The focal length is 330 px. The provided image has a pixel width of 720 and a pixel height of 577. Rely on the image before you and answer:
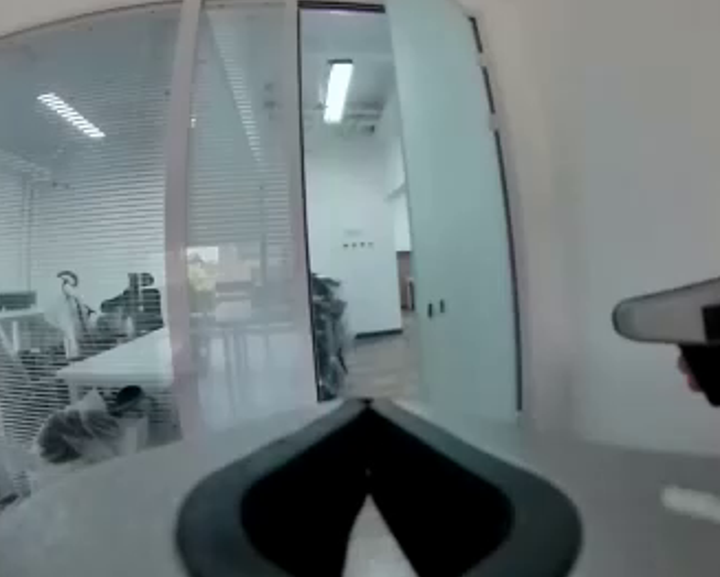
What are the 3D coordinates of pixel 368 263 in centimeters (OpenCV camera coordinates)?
(3.2, -9.1, 119.2)

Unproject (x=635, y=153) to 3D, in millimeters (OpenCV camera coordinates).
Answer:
(970, -438, 911)

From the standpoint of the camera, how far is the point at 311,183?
113.5 cm

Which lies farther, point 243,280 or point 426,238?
point 243,280

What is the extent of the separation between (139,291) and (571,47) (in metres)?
1.912

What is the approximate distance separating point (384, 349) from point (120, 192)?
1105mm

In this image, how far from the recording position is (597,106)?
0.999 m

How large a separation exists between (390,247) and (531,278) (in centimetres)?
61.5

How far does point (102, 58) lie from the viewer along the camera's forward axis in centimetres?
90.3

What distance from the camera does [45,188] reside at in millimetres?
901

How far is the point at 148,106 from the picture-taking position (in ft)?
3.174

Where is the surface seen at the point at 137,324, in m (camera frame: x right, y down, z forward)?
(-0.760, 0.144, 1.019)

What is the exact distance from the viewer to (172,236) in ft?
3.333

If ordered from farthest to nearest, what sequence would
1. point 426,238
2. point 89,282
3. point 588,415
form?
1. point 588,415
2. point 89,282
3. point 426,238

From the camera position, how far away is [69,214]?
0.934 m

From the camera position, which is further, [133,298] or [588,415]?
[588,415]

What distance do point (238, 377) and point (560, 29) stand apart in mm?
1889

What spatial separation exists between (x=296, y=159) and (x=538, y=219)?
1.017 metres

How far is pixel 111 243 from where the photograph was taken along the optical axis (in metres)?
0.978

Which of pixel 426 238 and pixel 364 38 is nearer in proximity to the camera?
pixel 426 238

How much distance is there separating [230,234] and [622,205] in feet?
4.612

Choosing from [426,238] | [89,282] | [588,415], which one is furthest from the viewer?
[588,415]

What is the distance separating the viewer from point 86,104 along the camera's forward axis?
91.0cm
